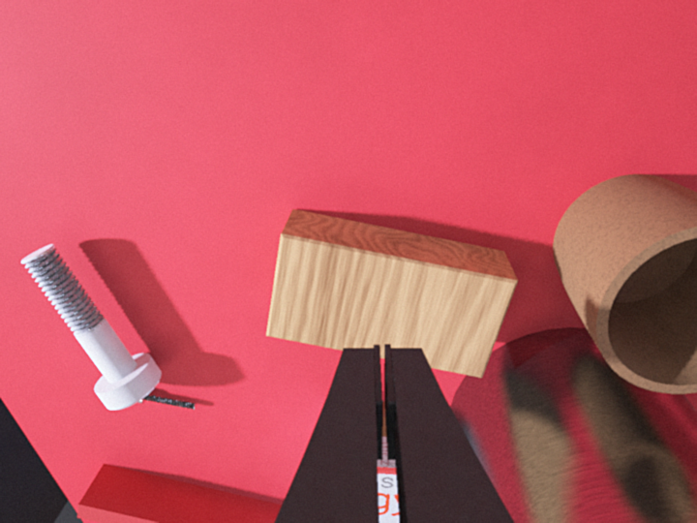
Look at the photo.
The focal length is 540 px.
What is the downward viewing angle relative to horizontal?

64°

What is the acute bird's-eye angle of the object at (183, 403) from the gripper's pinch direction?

12°

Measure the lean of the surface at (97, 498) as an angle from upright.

0°

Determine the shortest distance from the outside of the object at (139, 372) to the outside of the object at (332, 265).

0.054 m

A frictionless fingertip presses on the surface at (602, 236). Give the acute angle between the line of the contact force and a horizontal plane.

1°

